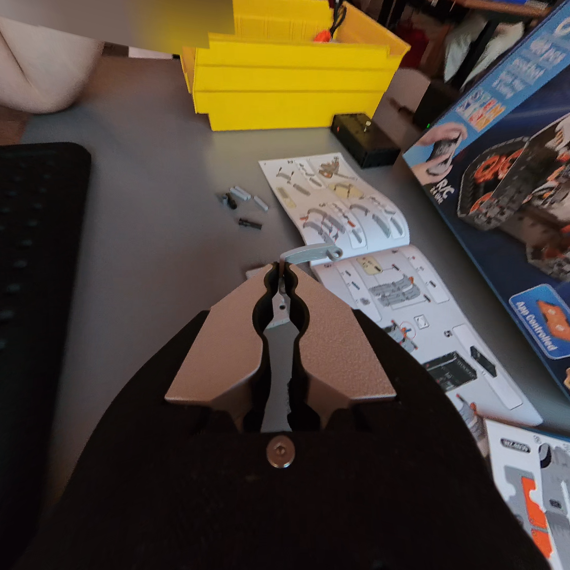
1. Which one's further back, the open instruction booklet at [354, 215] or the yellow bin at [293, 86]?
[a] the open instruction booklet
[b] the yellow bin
b
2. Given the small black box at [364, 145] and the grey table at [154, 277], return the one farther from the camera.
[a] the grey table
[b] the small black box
b
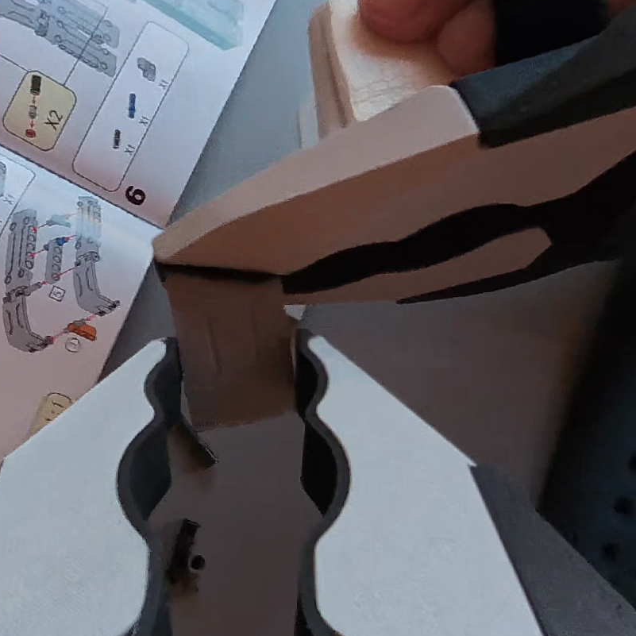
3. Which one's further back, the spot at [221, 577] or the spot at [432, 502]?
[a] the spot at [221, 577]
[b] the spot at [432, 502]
a
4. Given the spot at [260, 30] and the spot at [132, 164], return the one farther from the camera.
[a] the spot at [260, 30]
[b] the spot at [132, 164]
a
